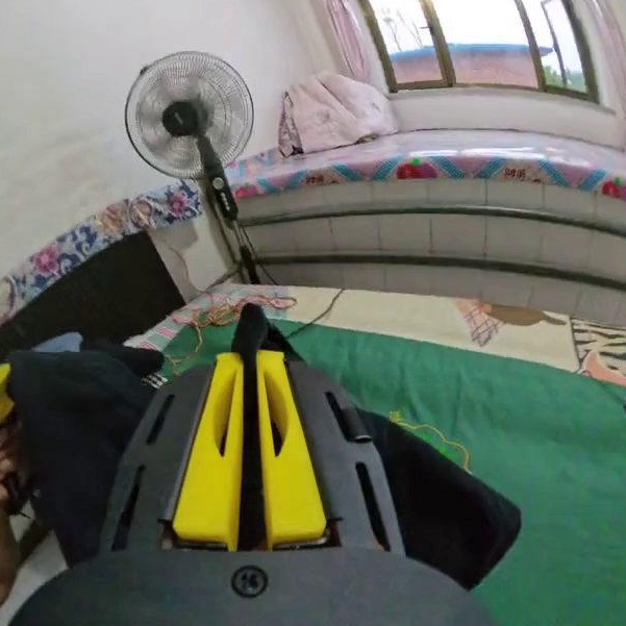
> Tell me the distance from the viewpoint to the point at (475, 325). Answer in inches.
Approx. 30.6 in
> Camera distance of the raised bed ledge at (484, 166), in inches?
Approx. 37.4 in
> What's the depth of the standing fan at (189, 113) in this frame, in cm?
Approx. 87.1 cm
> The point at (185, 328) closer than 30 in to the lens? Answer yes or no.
No
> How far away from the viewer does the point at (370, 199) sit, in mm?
Approx. 1257 mm
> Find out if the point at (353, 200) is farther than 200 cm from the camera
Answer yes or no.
No
